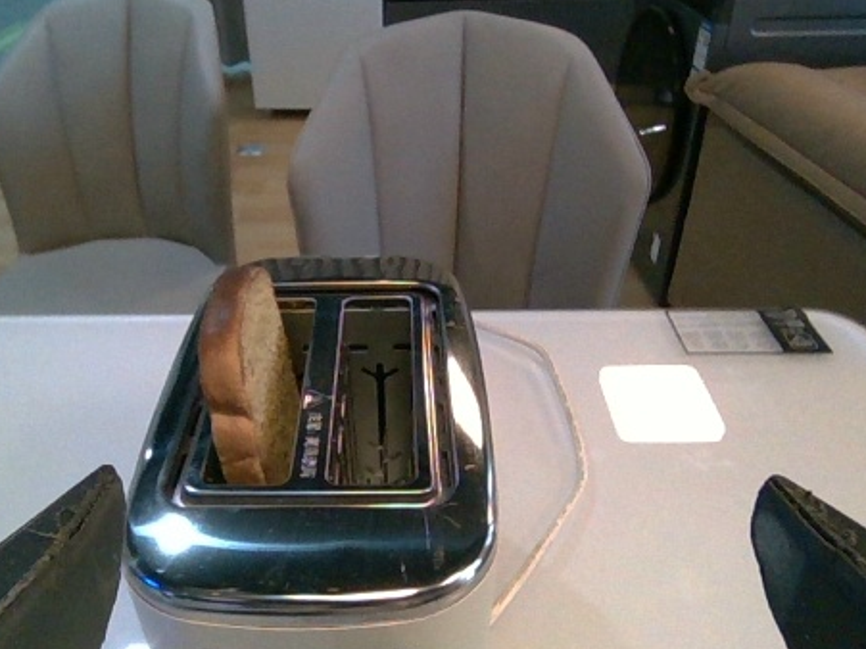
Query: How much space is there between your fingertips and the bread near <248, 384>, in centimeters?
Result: The distance separating the bread near <248, 384> from the fingertips is 23.6 centimeters.
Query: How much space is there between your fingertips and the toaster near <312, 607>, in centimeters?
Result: The distance separating the toaster near <312, 607> from the fingertips is 18.6 centimeters.
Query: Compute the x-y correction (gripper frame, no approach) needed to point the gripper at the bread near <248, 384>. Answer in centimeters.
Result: The sideways and vertical offset from the gripper's axis to the bread near <248, 384> is 6.3 centimeters left and 11.6 centimeters down.
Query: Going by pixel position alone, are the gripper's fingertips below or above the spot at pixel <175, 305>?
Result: In the photo, the gripper's fingertips are below the spot at pixel <175, 305>.
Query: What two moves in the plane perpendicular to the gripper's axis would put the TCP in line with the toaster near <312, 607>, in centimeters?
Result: The sideways and vertical offset from the gripper's axis to the toaster near <312, 607> is 3.0 centimeters left and 14.9 centimeters down.
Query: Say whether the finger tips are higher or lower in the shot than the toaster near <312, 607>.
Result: The finger tips are higher in the shot.
